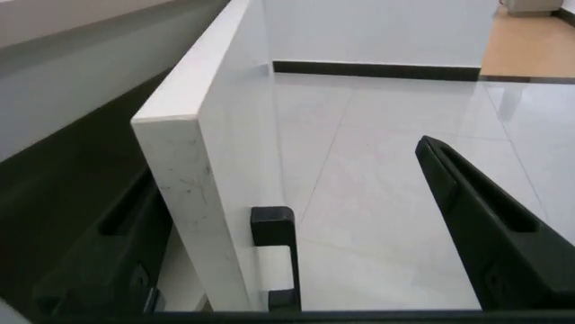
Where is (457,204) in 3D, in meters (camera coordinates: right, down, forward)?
(0.054, 0.013, 0.092)

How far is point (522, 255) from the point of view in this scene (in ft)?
0.22

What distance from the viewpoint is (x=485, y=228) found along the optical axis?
0.257 feet

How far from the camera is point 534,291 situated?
2.48 inches

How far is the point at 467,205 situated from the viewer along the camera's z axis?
8.8 centimetres

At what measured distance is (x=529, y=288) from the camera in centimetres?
6.4

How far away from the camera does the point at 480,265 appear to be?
81 mm

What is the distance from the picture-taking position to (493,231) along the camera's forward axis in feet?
0.25

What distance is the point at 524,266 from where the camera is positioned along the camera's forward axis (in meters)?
0.07

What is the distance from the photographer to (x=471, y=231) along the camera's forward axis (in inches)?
3.33
